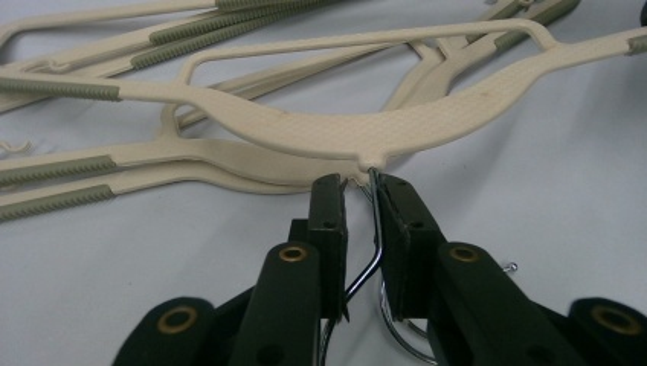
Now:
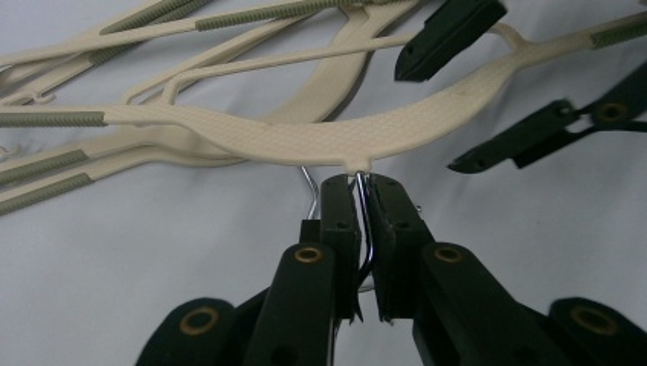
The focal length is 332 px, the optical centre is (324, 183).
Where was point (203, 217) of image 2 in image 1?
[252, 253]
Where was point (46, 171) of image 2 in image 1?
[59, 176]
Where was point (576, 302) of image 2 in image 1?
on the gripper
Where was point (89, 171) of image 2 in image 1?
[112, 183]
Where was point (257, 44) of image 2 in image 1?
[322, 71]
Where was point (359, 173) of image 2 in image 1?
moved
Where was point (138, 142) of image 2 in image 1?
[180, 155]
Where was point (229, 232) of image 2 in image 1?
hidden
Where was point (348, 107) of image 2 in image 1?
hidden
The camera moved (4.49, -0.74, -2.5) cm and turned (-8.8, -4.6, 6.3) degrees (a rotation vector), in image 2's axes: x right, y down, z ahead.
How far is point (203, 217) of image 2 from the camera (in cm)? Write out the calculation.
Match in image 1: (252, 253)
Lens distortion: small
Corrected for the turn = (252, 253) rotated by (8.8, 4.6, -6.3) degrees = (286, 206)
Parallax in x = 286 − 203 = 83 px
Pixels from centre = 286 − 324 = -38 px
Depth = (focal length × move right − pixels from centre × move ahead) ÷ parallax = (332 × 4.49 − (-38) × (-2.5)) ÷ 83 = (1490.68 − 95) ÷ 83 = 1395.68 ÷ 83 = 16.8 cm
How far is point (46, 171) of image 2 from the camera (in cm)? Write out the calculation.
Match in image 1: (59, 176)
Lens distortion: small
Corrected for the turn = (59, 176) rotated by (8.8, 4.6, -6.3) degrees = (96, 153)
Parallax in x = 96 − 46 = 50 px
Pixels from centre = 96 − 324 = -228 px
Depth = (focal length × move right − pixels from centre × move ahead) ÷ parallax = (332 × 4.49 − (-228) × (-2.5)) ÷ 50 = (1490.68 − 570) ÷ 50 = 920.68 ÷ 50 = 18.4 cm
